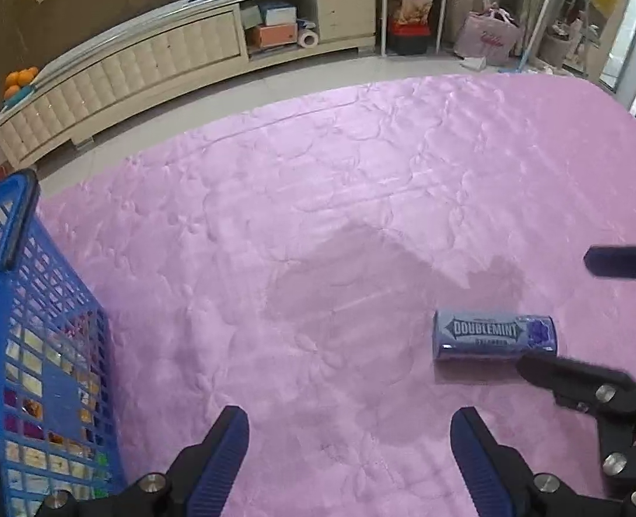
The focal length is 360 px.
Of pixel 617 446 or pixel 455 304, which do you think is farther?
pixel 455 304

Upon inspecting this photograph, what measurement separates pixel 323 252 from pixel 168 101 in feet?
4.909

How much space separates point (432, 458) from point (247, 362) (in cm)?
12.3

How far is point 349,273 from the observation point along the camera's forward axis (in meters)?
0.243

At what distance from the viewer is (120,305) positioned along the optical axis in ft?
0.802

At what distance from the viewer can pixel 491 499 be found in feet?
0.218

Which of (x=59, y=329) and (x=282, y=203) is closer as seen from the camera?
(x=59, y=329)

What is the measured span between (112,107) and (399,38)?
4.186 feet

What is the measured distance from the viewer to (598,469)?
13.8cm

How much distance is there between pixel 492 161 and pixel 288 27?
1385 mm

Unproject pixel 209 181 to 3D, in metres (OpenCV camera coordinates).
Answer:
(-0.100, -0.073, 0.315)

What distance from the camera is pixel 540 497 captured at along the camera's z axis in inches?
2.18

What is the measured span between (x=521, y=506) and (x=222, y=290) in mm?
221

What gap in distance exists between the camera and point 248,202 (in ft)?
0.960

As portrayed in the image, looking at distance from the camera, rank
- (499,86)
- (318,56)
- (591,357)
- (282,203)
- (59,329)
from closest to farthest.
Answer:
(59,329), (591,357), (282,203), (499,86), (318,56)

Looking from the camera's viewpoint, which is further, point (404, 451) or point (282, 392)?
point (282, 392)

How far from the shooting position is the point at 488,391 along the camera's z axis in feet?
0.599

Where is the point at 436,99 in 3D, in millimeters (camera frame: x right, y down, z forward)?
(133, -192, 376)

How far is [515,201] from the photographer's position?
0.272m

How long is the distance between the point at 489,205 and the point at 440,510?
231 mm

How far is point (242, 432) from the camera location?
0.338 feet

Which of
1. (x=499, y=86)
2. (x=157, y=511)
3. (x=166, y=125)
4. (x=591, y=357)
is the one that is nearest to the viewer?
(x=157, y=511)

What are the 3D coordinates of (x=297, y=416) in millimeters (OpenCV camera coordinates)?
(-12, 88, 187)
